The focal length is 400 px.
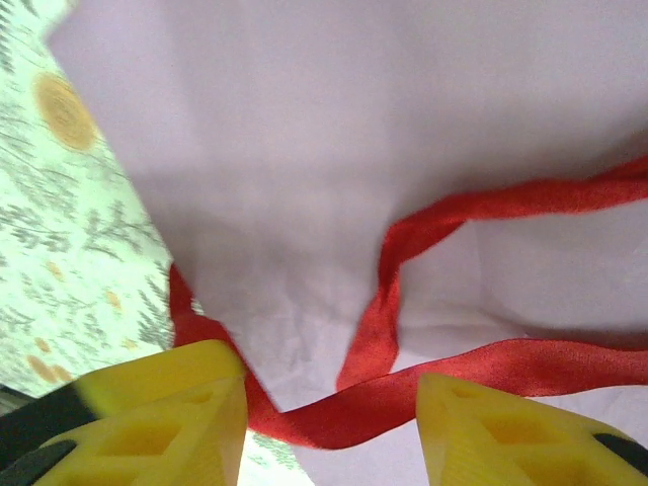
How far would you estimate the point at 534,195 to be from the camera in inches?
4.18

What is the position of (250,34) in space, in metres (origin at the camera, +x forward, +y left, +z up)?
(0.126, 0.024, 0.067)

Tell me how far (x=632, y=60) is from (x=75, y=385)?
0.15 metres

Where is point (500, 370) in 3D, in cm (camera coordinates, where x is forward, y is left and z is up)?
(12.9, -5.7, -4.2)

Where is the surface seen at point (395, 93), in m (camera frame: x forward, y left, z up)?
(0.114, -0.020, 0.043)

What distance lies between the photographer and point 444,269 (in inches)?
5.22

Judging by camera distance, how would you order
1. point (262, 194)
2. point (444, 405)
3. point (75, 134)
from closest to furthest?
point (444, 405) → point (262, 194) → point (75, 134)

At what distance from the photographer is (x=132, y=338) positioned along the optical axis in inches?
11.63

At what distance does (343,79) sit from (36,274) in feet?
1.03

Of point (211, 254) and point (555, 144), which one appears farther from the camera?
point (211, 254)

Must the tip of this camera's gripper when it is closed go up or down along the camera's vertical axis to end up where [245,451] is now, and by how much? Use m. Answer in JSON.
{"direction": "down", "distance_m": 0.128}

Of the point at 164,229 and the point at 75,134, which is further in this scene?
the point at 75,134

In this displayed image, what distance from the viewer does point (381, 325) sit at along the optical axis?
0.15 metres

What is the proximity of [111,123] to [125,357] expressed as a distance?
0.22m

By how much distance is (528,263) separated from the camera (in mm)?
119

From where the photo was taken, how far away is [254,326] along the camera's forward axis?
193 mm

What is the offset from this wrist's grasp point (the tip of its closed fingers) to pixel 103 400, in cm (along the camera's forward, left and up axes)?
(0.4, 5.7, -0.4)

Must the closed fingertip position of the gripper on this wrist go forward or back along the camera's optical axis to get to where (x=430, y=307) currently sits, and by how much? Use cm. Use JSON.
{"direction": "forward", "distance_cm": 4.9}

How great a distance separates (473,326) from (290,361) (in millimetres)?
96

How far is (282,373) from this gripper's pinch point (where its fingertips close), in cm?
11.4

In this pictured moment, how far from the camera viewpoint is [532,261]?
4.66 inches

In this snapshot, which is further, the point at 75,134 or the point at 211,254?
the point at 75,134

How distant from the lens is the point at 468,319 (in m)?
0.14

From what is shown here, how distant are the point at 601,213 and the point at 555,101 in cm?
3.2

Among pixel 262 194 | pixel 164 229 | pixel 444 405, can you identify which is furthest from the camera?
pixel 164 229

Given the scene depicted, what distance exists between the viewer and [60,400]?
98mm

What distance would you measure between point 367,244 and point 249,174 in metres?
0.05
